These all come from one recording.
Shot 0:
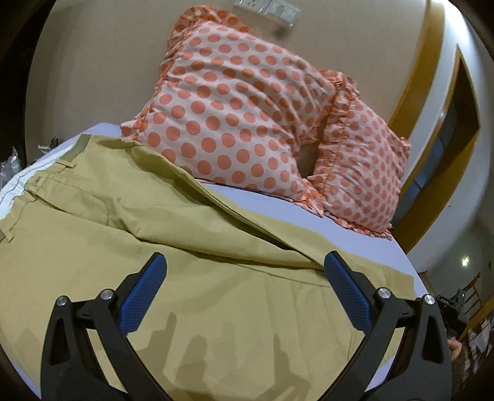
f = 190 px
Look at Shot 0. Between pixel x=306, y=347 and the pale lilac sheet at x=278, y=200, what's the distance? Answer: 31.5cm
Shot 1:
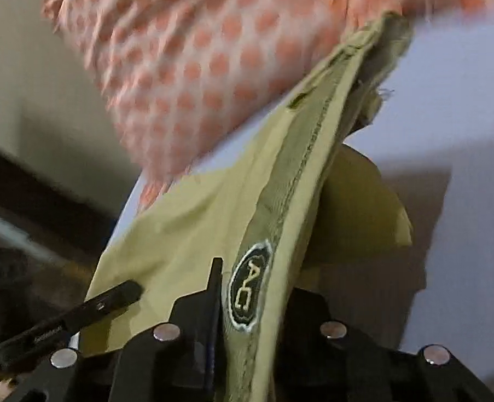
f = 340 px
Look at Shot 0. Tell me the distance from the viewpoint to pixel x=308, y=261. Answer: 27.2cm
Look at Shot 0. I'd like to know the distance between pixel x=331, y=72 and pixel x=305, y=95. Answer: 16.9cm
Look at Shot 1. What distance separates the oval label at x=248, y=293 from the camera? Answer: 8.5cm
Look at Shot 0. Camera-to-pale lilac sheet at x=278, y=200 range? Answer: 42.8cm
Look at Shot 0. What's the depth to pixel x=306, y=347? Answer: 16.6cm
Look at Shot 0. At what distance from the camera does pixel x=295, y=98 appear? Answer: 39.7cm
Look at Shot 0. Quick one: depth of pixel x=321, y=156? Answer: 52.9cm
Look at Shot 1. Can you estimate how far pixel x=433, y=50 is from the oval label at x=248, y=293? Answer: 22.1cm
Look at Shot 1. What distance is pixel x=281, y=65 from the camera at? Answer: 31.7cm
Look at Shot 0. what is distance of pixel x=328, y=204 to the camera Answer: 48.1cm
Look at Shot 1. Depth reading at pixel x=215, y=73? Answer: 35.7cm
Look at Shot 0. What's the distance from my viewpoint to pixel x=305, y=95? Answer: 40.0cm
